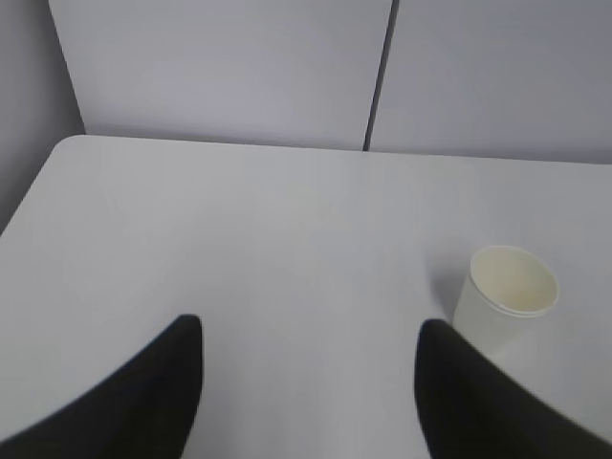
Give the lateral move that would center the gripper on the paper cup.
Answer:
About 7.4 inches to the right.
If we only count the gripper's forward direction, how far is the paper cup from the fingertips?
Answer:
11.4 inches along the approach axis.
